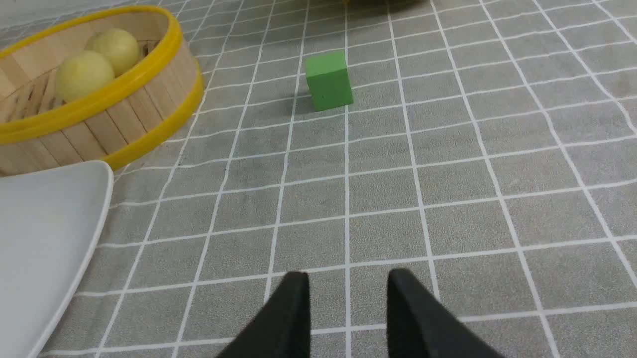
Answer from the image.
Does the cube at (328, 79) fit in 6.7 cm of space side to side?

yes

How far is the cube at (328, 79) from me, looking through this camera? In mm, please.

378 mm

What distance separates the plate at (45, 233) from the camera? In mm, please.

340 mm

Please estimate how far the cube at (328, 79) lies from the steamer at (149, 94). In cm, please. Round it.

15 cm

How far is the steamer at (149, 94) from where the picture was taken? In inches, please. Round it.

15 in

